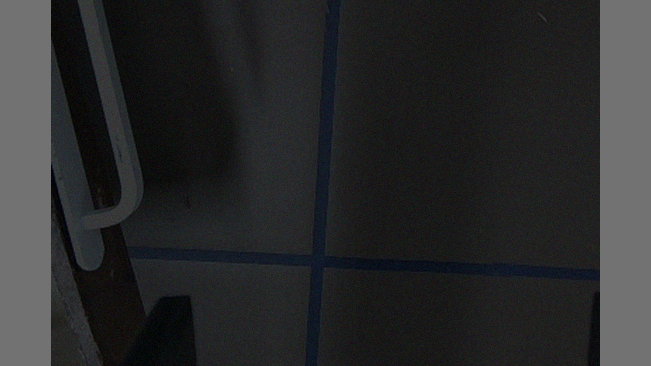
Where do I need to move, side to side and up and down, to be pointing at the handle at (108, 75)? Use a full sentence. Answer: You point straight at the handle at (108, 75) after moving 0.125 m to the left and 0.042 m up.
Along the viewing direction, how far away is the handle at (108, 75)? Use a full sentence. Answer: The range from the camera to the handle at (108, 75) is 0.306 m.
